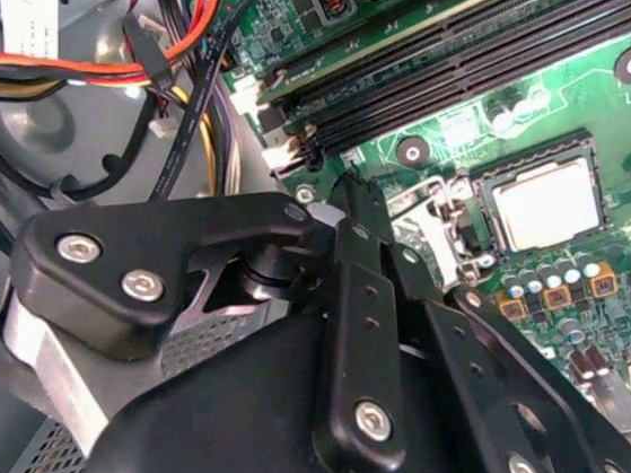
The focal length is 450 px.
> Tell me: the surface at (508, 9) or the surface at (561, 204), which is nearer the camera? Use a full sentence.
For the surface at (508, 9) versus the surface at (561, 204), closer to the camera is the surface at (508, 9).
> which one closer to camera, the surface at (571, 264) or the surface at (260, 20)? Use a full sentence.
The surface at (571, 264) and the surface at (260, 20) differ in depth, and the closer of them is the surface at (260, 20).
> Who is nearer to the camera, the surface at (38, 175) or the surface at (327, 429)? Use a full sentence.
Between the surface at (38, 175) and the surface at (327, 429), the one closer to the camera is the surface at (327, 429).
> Between the surface at (260, 20) and the surface at (571, 264), how far is it (cm)? Use a full sentence.
The vector from the surface at (571, 264) to the surface at (260, 20) has a length of 15.1 cm.
> Could you work out the distance between the surface at (508, 9) and the surface at (327, 429) (cm)? Use a full sentence.
The segment joining the surface at (508, 9) and the surface at (327, 429) has a length of 13.0 cm.
> What is the distance between the camera and the surface at (115, 99) (cm)? Use a full sentence.
The scene depth at the surface at (115, 99) is 17.5 cm.
